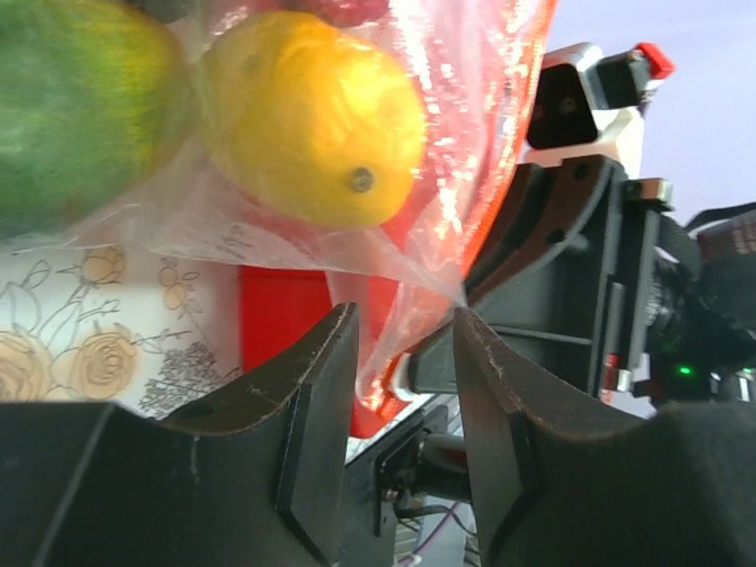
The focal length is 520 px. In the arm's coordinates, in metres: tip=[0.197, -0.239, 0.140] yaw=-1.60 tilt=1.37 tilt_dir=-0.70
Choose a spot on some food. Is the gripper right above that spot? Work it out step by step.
Food: at (316, 118)
Going straight down, the gripper lands at: (393, 319)
Gap right in the image ~ -0.039 m
Gap up in the image ~ 0.049 m
Image right, in the arm's axes = (cos(yaw), sin(yaw)) = (cos(-1.60), sin(-1.60)) = (-0.029, -1.000)
Image up, in the arm's axes = (-sin(yaw), cos(yaw)) = (1.000, -0.029)
Move = gap right * image right + gap up * image up = -0.039 * (-0.029, -1.000) + 0.049 * (1.000, -0.029) = (0.050, 0.038) m
Goal = tip + move = (0.197, -0.239) + (0.050, 0.038) = (0.247, -0.201) m
Length of the move = sqrt(0.050**2 + 0.038**2) = 0.063 m
Lined up (within 0.02 m)? 0.063 >= 0.02, so no
